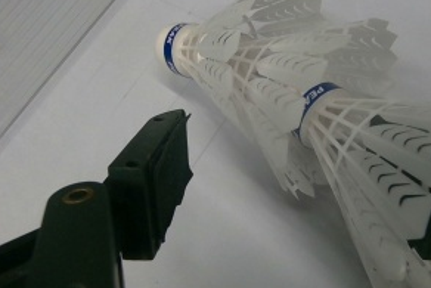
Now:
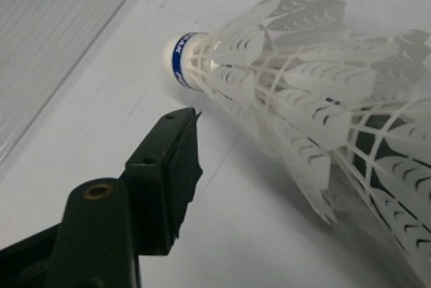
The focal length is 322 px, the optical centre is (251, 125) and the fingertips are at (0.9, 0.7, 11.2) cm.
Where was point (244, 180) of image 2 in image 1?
[227, 164]
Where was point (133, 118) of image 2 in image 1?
[127, 102]
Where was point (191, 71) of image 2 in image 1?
[181, 60]
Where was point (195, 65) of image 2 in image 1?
[184, 55]
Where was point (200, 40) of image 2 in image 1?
[189, 31]
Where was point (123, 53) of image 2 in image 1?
[118, 41]
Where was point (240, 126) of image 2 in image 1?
[223, 113]
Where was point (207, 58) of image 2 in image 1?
[194, 50]
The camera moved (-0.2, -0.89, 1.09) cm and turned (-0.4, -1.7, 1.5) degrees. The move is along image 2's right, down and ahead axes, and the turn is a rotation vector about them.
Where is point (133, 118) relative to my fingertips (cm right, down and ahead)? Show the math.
Same point in image 1: (127, 102)
Lens distortion: small
Corrected for the turn = (127, 102) rotated by (0.4, 1.7, -1.5) degrees = (137, 103)
Parallax in y = 103 − 118 = -15 px
Pixels from centre = 103 − 125 = -22 px
Depth = (focal length × move down − pixels from centre × move ahead) / parallax = (322 × (-0.89) − (-22) × 1.09) / (-15) = (-286.58 − (-23.98)) / (-15) = -262.6 / (-15) = 17.5 cm
Right of the camera = (x − centre x) × depth / focal length = (133 − 251) × 17.5 / 322 = -6.4 cm
Down from the camera = (y − centre y) × depth / focal length = (118 − 125) × 17.5 / 322 = -0.4 cm
From the fingertips = (right, down, depth) − fingertips = (-6.4, -0.4, 17.5) − (0.9, 0.7, 11.2) = (-7.3, -1.1, 6.3) cm
Between the fingers? no
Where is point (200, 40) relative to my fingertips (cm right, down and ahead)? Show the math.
Same point in image 1: (189, 31)
Lens distortion: small
Corrected for the turn = (189, 31) rotated by (0.4, 1.7, -1.5) degrees = (196, 31)
Parallax in y = 31 − 40 = -9 px, too small to triangulate
Estimated depth ≈ 13.4 cm
Right of the camera = (x − centre x) × depth / focal length = (200 − 251) × 13.4 / 322 = -2.1 cm
Down from the camera = (y − centre y) × depth / focal length = (40 − 125) × 13.4 / 322 = -3.5 cm
From the fingertips = (right, down, depth) − fingertips = (-2.1, -3.5, 13.4) − (0.9, 0.7, 11.2) = (-3.0, -4.2, 2.2) cm
Between the fingers? no
